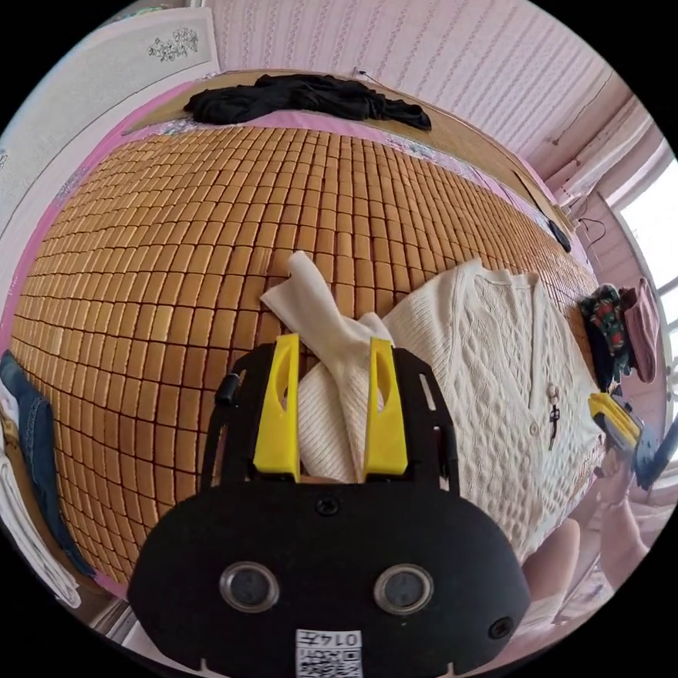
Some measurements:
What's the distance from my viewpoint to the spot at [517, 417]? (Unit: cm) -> 26.5
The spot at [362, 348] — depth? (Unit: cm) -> 21.0
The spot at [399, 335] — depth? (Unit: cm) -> 24.3
